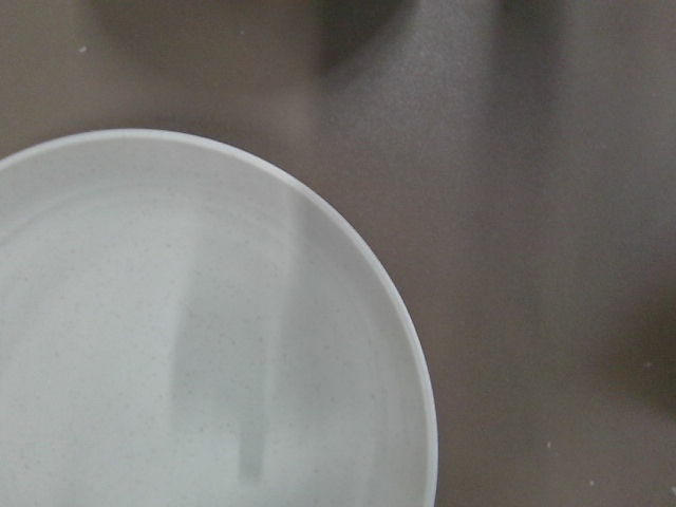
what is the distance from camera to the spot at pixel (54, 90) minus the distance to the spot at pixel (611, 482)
2.6 centimetres
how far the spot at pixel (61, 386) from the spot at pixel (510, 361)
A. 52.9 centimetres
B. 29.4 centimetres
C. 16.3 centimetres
C
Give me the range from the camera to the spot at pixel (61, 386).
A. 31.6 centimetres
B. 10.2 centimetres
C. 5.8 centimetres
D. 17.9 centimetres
D
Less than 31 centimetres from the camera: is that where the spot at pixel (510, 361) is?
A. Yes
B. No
A
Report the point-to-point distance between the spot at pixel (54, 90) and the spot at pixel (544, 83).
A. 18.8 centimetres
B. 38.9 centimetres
A
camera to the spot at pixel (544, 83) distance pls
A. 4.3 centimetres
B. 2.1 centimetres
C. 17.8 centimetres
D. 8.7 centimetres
C
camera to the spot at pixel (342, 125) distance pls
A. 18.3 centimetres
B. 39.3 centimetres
A
